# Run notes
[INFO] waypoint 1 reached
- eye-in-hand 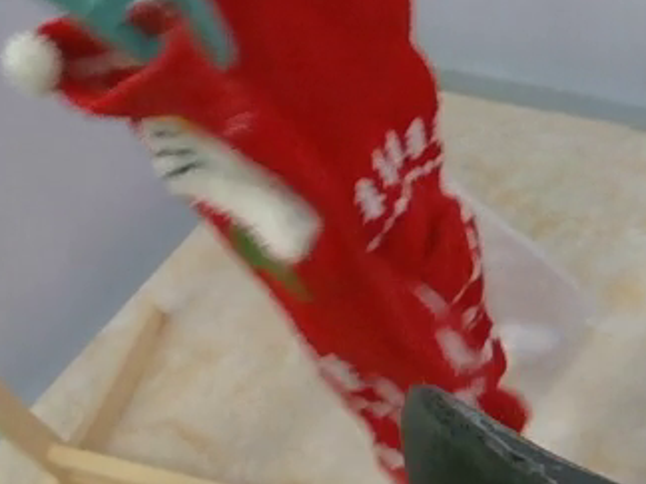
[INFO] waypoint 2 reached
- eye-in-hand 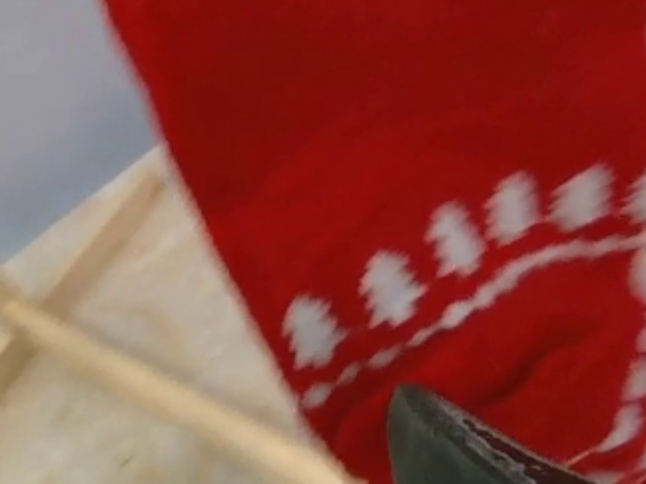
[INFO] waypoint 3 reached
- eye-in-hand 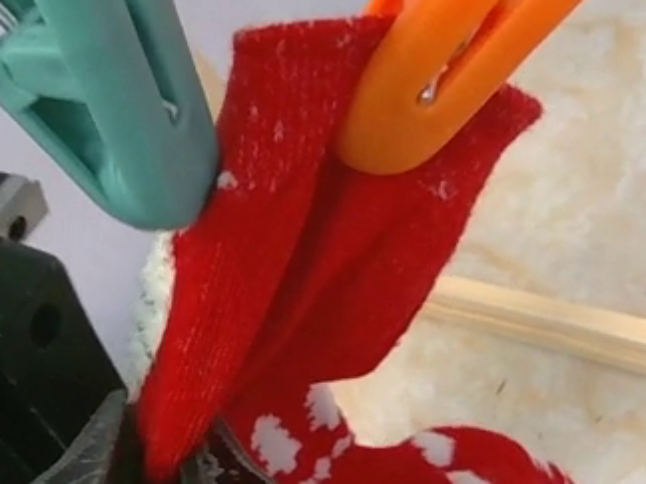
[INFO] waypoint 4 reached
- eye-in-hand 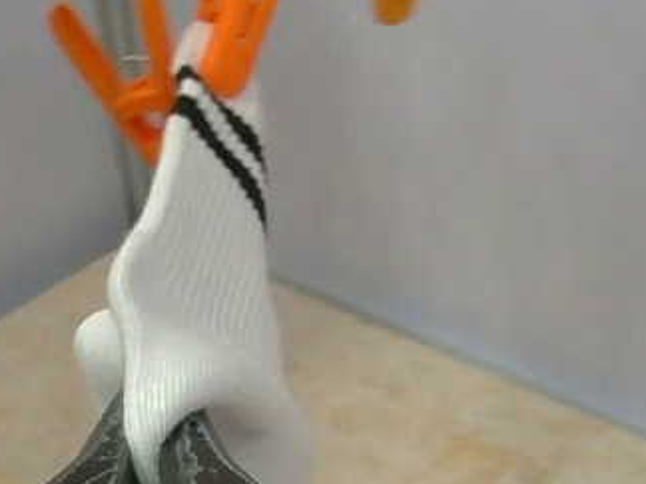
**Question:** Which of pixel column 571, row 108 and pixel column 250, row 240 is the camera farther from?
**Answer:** I think pixel column 571, row 108.

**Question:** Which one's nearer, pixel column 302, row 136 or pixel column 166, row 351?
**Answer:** Closer: pixel column 166, row 351

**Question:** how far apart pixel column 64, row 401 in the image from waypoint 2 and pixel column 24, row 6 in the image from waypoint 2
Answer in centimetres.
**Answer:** 27.3 cm or so.

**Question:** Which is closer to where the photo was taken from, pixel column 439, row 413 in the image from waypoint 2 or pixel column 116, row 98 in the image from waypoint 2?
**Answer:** Should be pixel column 439, row 413 in the image from waypoint 2.

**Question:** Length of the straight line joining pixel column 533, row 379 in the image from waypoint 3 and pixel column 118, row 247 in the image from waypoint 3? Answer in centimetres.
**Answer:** Roughly 31.7 cm.

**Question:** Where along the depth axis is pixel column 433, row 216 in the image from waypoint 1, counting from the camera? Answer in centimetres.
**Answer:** Depth: 30.1 cm.

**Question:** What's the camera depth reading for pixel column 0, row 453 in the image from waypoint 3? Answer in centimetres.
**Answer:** Somewhere near 13.1 cm.

